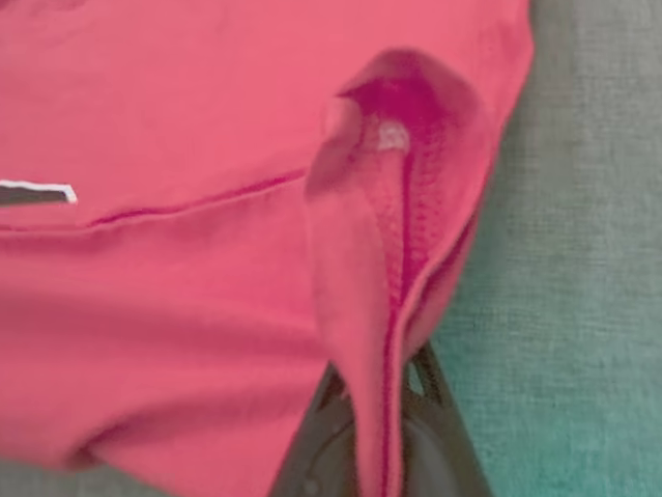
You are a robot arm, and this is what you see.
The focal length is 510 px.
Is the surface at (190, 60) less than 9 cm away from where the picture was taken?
No
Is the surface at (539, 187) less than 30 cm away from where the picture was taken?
Yes
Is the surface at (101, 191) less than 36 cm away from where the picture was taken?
Yes
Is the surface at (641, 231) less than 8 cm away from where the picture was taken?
No
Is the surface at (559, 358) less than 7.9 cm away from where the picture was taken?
No
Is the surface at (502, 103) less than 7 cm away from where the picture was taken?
No
